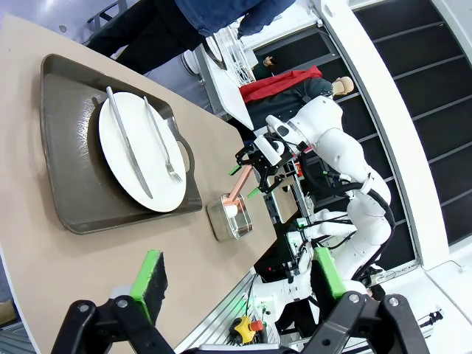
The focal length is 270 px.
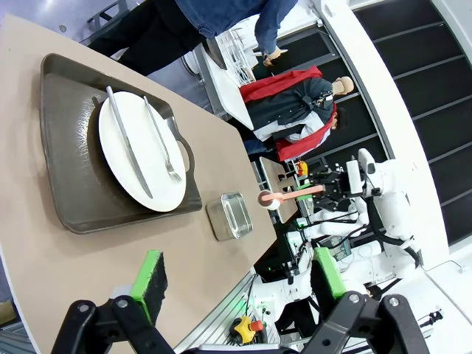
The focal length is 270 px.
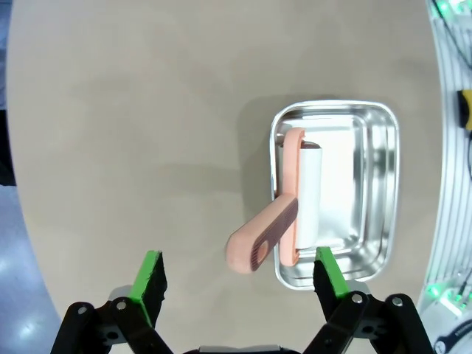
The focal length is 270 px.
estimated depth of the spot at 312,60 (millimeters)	262
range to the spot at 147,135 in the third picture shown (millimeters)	280
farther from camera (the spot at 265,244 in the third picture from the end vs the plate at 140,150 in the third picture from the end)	spot at 265,244 in the third picture from the end
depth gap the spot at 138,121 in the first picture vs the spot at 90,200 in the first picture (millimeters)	164
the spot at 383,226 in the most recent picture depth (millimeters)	257
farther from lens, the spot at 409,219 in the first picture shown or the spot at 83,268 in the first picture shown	spot at 409,219 in the first picture shown
